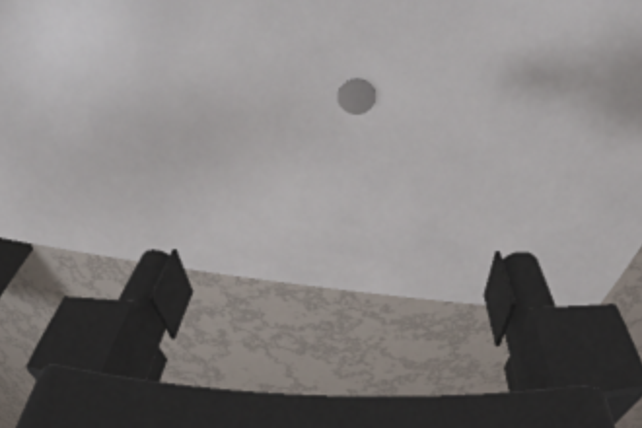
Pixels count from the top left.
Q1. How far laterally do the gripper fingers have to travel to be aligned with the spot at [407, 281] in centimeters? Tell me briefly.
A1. About 4.0 cm right, I think.

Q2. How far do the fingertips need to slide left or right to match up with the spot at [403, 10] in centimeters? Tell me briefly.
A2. About 2.6 cm right.

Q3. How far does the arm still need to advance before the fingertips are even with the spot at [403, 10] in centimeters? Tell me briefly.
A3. Approx. 15.1 cm.

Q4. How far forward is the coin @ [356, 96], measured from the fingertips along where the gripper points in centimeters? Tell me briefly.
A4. That'd be 14.9 cm.

